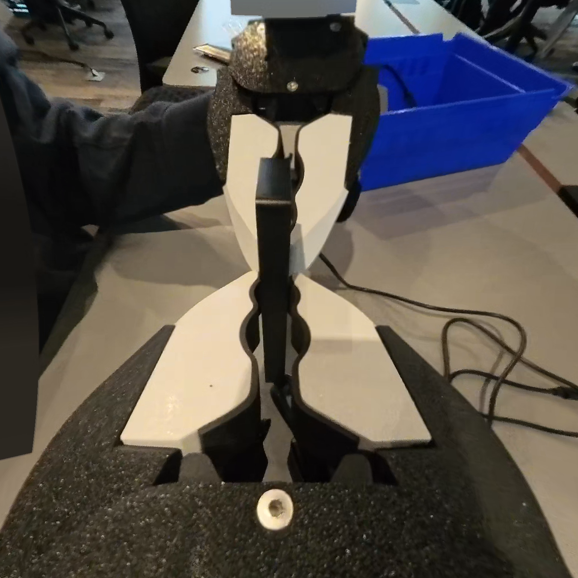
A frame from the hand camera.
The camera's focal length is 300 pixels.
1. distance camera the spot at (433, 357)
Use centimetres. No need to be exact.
It's roughly 27 cm from the lens.
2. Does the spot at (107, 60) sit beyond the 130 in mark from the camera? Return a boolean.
false
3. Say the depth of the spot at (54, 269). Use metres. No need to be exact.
Looks like 0.26 m.
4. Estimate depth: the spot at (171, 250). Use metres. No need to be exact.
I'd estimate 0.32 m.
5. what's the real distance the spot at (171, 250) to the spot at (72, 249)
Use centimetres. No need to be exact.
I'd say 10 cm.
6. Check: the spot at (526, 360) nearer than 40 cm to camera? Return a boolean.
true
